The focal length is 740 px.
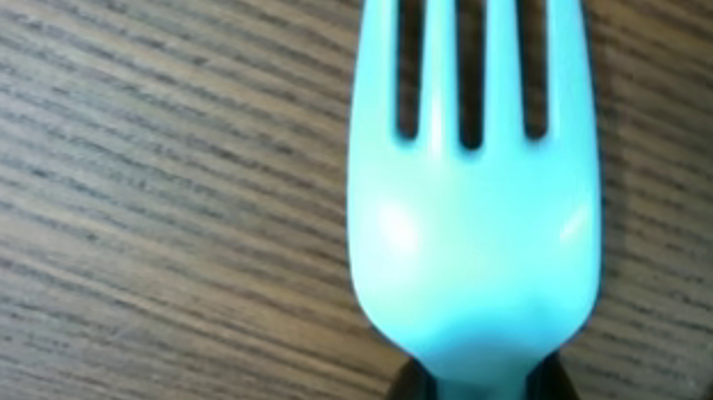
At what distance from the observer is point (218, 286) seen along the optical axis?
0.308ft

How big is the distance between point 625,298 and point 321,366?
3.9 cm

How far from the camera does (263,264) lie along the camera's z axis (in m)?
0.091

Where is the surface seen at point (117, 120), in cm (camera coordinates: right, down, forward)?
(-2.5, -0.9, 8.4)

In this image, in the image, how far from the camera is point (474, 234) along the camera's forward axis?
0.250ft

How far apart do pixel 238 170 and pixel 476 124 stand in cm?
2.7

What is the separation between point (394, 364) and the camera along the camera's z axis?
3.77 inches

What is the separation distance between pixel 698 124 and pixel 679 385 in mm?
37

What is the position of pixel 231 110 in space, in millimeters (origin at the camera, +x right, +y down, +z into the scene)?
(-13, -10, 81)

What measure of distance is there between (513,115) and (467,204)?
1.0cm

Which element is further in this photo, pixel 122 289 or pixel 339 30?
pixel 122 289

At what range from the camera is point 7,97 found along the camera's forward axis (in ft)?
0.278

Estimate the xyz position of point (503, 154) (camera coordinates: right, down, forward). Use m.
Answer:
(0.015, -0.005, 0.073)

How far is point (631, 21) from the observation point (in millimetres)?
68

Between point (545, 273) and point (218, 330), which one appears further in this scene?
point (218, 330)

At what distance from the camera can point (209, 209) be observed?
0.088 metres

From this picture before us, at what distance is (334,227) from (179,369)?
0.031m

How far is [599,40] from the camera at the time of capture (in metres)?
0.070

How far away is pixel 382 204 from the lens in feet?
0.254

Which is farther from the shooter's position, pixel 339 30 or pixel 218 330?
pixel 218 330
